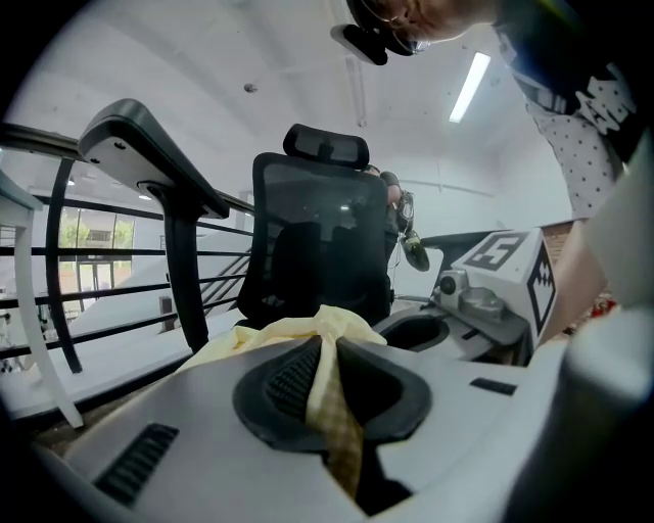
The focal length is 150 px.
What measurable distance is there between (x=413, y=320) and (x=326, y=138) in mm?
733

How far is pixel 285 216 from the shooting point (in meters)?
0.457

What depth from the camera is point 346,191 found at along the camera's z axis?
537mm

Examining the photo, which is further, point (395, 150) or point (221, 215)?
point (395, 150)

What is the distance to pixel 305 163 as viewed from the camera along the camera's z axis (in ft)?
1.731

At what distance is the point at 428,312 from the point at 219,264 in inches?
121.44

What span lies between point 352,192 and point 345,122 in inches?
133.99

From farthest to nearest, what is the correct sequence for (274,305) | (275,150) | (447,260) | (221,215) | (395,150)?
(275,150) > (395,150) > (274,305) > (447,260) > (221,215)

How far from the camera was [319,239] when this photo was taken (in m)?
0.477

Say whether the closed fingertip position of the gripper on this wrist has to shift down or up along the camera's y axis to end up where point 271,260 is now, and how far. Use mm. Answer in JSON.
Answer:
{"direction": "up", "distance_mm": 51}

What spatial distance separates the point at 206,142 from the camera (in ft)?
10.055

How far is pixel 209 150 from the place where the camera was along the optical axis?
3.408 m

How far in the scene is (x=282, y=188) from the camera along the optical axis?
474 millimetres

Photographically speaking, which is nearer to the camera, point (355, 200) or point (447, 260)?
point (447, 260)

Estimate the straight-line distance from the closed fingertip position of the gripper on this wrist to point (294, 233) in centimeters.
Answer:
38.5

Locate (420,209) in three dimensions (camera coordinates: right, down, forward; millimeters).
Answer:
(1708, -907, 2442)

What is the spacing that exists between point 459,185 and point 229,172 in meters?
5.454

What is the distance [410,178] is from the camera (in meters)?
2.425

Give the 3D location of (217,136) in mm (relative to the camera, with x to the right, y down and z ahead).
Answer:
(-2904, -3340, 2956)

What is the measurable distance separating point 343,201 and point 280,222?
23.4 centimetres

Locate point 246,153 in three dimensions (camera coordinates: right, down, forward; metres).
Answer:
(-2.066, -2.815, 3.330)

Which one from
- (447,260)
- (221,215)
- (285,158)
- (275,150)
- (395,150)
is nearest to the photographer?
(221,215)

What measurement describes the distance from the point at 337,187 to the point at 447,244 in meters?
0.402

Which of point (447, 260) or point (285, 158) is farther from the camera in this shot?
point (285, 158)

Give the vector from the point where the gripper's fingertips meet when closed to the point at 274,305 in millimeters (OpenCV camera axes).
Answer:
(-158, 81, 322)

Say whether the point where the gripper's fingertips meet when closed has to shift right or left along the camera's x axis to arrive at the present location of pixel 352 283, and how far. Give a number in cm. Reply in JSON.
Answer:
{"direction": "right", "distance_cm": 8.0}

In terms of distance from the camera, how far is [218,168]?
12.002 ft
